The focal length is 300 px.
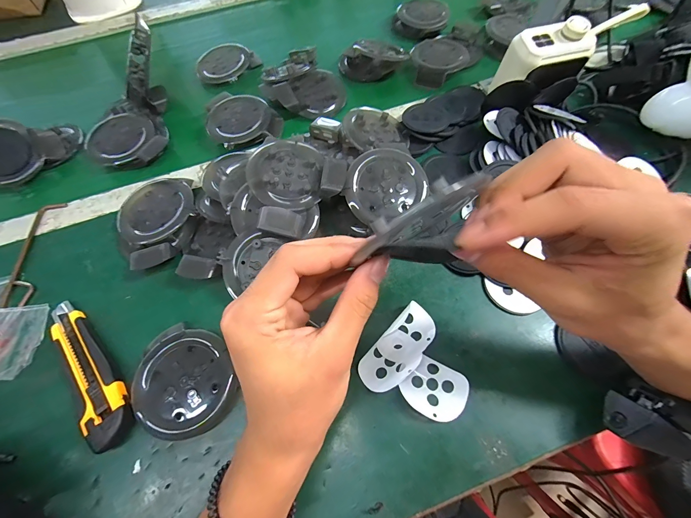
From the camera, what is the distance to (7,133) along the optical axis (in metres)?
0.406

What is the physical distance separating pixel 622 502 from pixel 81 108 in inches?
52.65

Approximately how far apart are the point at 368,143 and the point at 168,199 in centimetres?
25.0

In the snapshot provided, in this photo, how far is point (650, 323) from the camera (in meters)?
0.155

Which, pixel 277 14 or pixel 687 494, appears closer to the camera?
pixel 687 494

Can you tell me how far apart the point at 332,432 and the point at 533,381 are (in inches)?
7.45

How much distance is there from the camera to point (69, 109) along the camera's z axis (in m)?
0.693

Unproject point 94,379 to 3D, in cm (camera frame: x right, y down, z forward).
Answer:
(-23.0, 11.1, 27.6)

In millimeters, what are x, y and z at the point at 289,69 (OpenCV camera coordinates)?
(-83, -281, 445)

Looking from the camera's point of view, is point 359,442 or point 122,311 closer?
point 359,442

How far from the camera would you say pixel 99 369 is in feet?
0.919

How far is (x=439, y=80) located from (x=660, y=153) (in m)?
0.302

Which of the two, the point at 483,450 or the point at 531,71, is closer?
the point at 483,450

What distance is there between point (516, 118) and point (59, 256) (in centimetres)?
56.6

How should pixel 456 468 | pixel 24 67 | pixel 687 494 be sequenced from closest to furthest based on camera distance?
pixel 456 468, pixel 687 494, pixel 24 67

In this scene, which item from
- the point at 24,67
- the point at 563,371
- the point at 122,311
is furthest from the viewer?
the point at 24,67

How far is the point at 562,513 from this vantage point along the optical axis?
691 mm

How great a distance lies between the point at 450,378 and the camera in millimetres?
275

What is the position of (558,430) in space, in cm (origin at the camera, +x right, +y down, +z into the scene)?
(18.2, 14.6, 25.8)

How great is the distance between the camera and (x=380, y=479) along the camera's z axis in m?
0.246

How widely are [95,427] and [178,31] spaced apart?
0.772 metres

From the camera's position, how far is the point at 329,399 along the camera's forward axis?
6.59 inches

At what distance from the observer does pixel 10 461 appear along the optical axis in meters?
0.259
